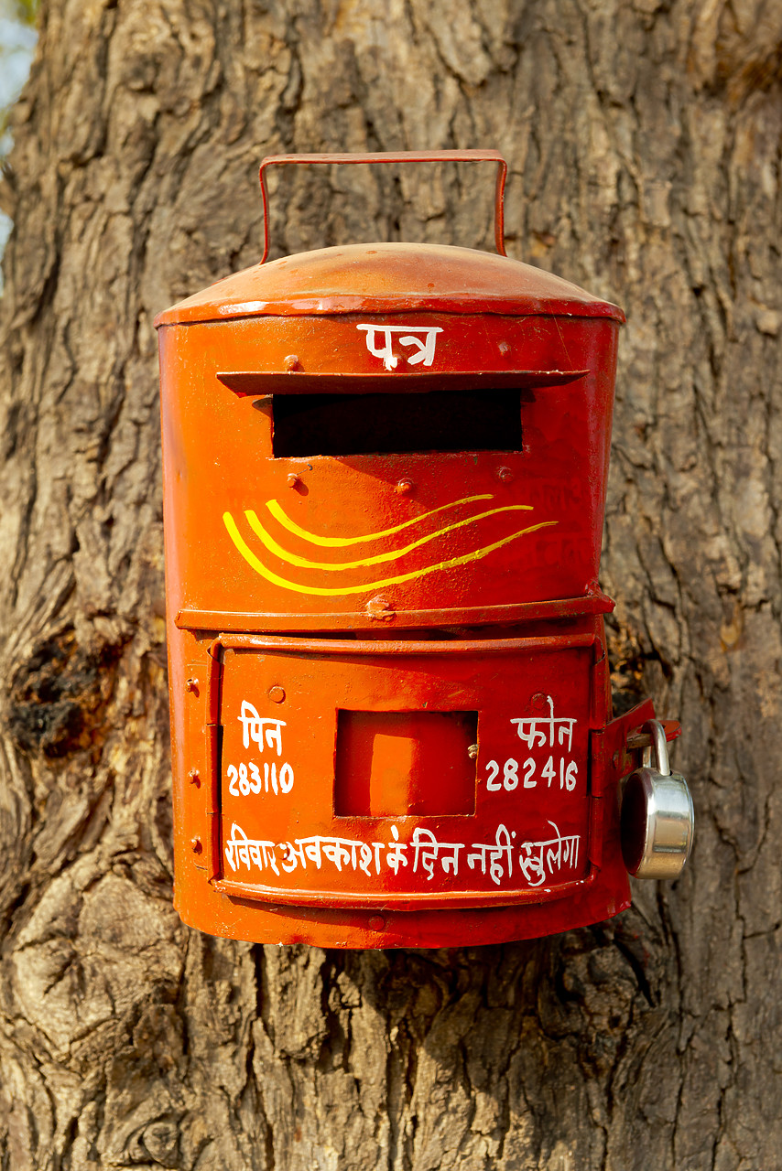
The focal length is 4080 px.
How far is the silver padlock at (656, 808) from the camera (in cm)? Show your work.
Endpoints: (657, 719), (656, 879)
True span ≈ 7.1 cm
Span in pixels = √((657 − 656)² + (879 − 719)²) = 160 px
Distance = focal length × true span / span in pixels = 4080 × 7.1 / 160 = 181.1 cm
